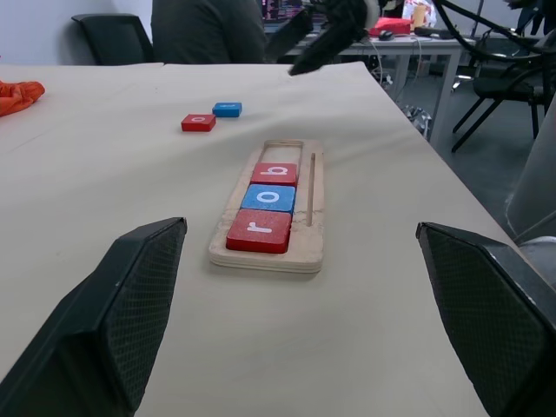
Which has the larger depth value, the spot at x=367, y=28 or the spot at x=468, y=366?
the spot at x=367, y=28
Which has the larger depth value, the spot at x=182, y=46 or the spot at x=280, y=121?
the spot at x=182, y=46
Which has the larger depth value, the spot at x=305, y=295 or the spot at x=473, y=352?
the spot at x=305, y=295
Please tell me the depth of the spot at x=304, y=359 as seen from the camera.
~4.8 inches
